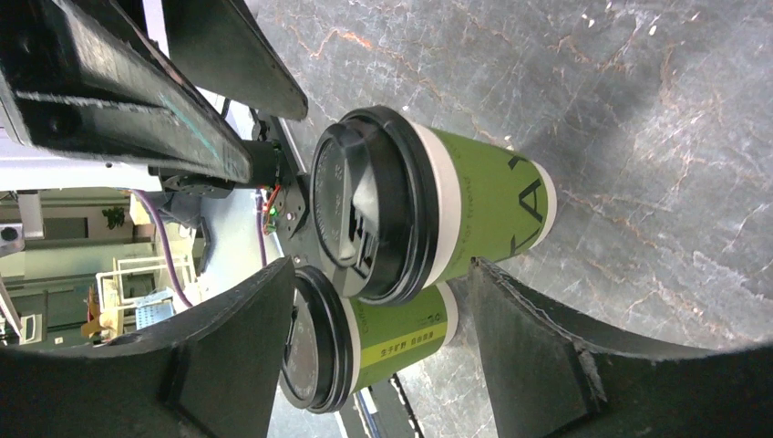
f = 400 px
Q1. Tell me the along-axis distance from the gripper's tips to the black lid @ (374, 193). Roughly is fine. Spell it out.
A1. Two centimetres

